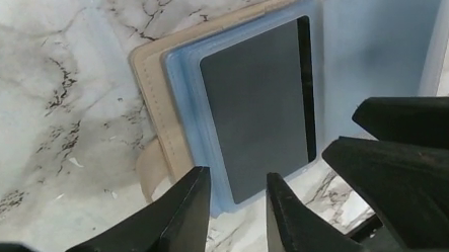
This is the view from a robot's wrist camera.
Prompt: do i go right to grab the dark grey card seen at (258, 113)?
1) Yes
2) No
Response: 1

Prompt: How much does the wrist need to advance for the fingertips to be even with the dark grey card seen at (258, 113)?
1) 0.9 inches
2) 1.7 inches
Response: 2

